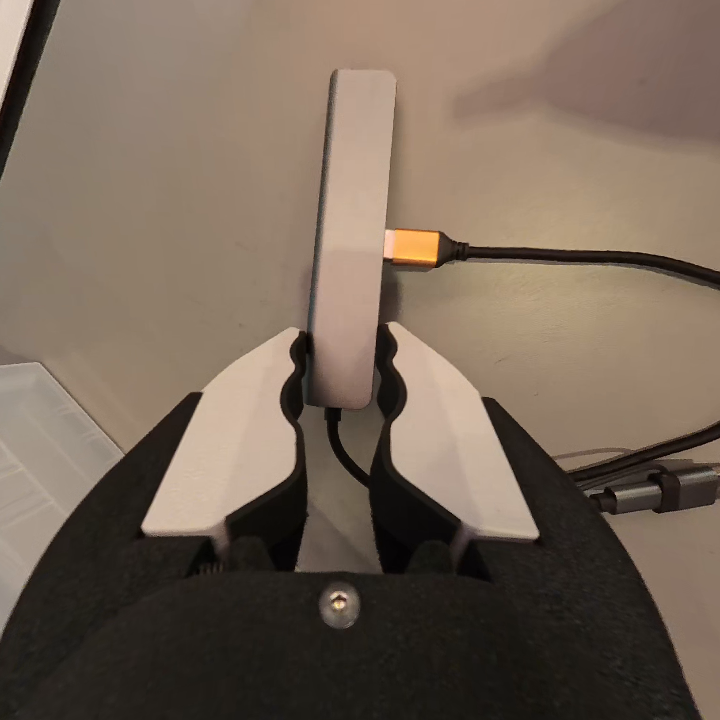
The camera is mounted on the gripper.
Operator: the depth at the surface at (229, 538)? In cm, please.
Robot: 6.2
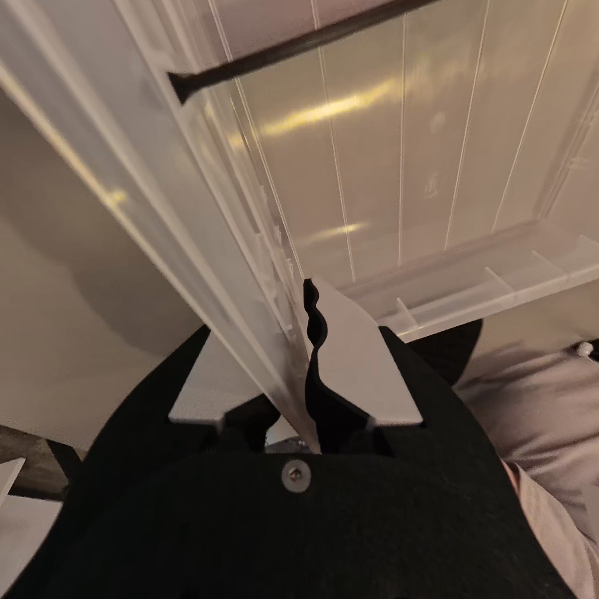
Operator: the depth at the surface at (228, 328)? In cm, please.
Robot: 5.6
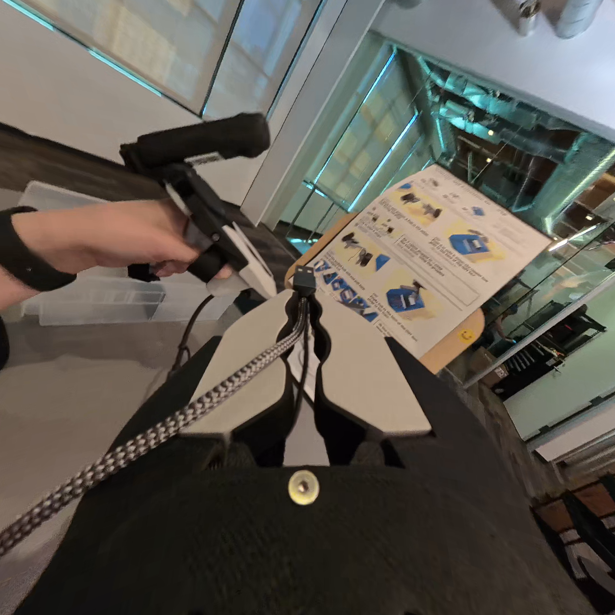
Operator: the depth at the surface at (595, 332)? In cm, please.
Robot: 447.4
